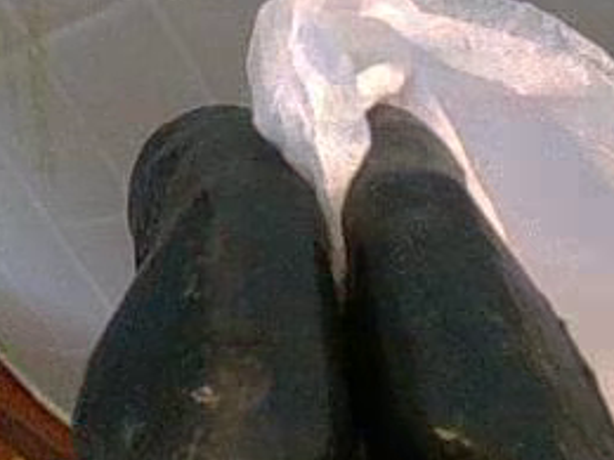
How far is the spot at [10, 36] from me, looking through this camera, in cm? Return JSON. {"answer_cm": 49.9}
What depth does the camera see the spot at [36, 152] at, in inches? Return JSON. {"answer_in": 22.0}
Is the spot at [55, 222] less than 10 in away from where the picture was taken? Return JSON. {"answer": false}
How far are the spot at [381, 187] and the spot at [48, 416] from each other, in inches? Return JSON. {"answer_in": 31.6}
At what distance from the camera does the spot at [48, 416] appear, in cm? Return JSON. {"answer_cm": 82.2}
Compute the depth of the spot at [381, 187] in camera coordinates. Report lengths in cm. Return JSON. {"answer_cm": 6.9}
